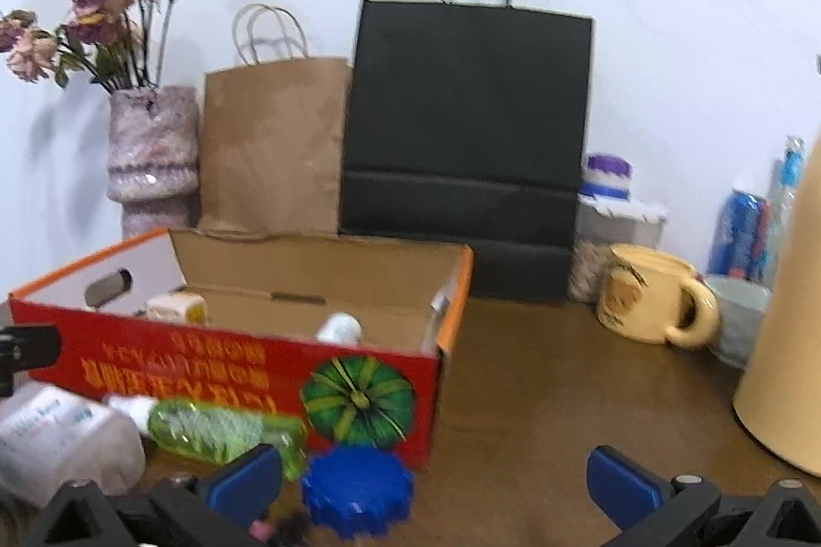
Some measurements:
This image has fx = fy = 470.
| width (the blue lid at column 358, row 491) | 5.3cm. |
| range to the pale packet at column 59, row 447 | 16.0cm. |
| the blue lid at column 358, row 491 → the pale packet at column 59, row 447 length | 14.6cm. |
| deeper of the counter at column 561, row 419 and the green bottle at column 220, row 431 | The counter. |
